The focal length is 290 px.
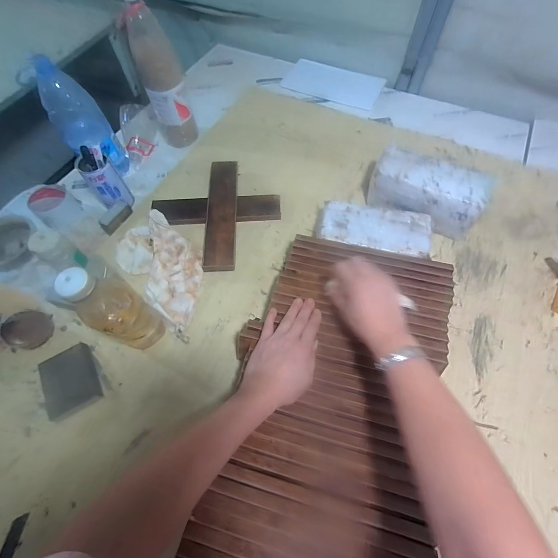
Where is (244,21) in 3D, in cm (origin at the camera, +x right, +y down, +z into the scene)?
(-11.6, -86.9, 97.8)

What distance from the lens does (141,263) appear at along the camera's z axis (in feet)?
1.816

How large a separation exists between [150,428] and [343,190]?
606 mm

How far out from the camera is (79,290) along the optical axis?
33.0cm

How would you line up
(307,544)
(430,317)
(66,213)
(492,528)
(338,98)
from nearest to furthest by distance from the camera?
(492,528), (307,544), (430,317), (66,213), (338,98)

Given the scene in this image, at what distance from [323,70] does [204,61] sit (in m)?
0.399

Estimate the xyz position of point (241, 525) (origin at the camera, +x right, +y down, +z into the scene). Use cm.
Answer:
(-4.4, 29.5, 34.7)

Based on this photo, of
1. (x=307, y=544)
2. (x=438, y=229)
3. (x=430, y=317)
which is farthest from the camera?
(x=438, y=229)

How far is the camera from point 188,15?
980 millimetres

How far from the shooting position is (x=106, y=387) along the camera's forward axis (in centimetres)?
48.2

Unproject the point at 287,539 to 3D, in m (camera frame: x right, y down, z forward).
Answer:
(0.010, 0.309, 0.343)

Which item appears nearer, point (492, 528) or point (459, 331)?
point (492, 528)

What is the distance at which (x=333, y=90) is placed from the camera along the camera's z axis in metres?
0.879

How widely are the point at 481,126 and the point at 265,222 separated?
0.687 metres

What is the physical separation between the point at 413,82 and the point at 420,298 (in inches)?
28.67

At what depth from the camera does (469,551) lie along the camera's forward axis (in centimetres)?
21.0

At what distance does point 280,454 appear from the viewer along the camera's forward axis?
1.264ft

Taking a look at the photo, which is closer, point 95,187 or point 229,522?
point 229,522

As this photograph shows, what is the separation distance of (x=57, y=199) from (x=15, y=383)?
42.3 centimetres

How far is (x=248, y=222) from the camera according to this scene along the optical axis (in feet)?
2.024

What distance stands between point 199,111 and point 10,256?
0.574 metres

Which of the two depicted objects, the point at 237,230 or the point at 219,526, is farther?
the point at 237,230

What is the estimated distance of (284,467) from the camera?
0.378m
